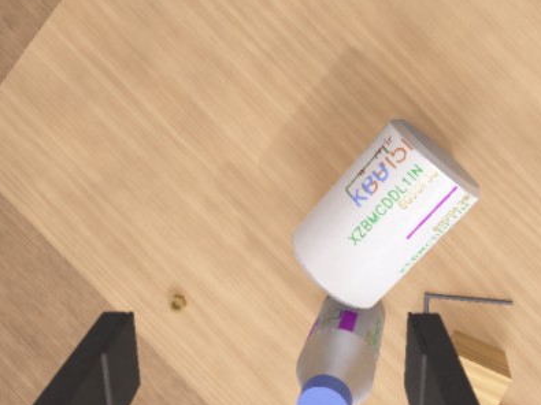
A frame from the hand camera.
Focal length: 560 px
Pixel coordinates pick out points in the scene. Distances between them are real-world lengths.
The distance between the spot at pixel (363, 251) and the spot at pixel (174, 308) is 19.4 centimetres.
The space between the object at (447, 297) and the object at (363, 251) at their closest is 3.8 centimetres.
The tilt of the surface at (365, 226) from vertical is 79°.
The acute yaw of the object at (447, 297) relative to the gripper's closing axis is 0°.
